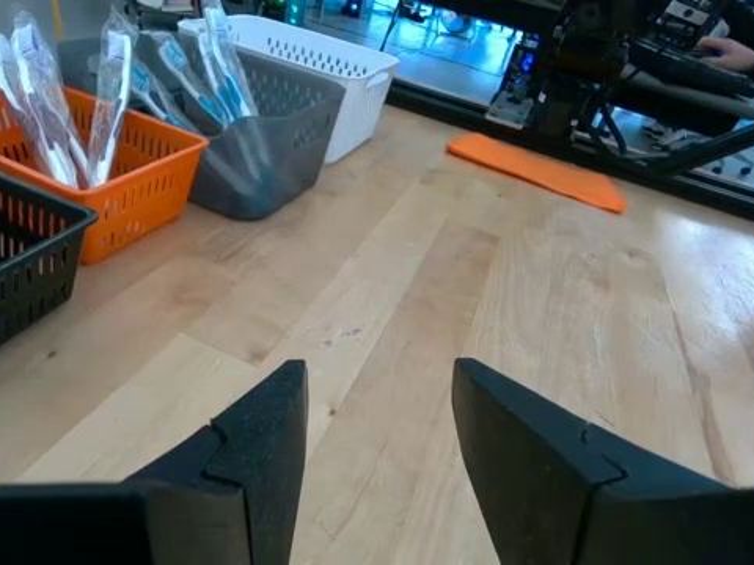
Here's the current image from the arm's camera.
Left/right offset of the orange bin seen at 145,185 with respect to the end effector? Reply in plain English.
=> 12.2 cm to the left or so.
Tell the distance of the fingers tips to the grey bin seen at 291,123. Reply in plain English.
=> It's 27.5 cm.
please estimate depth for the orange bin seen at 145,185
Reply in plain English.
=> 30.5 cm.
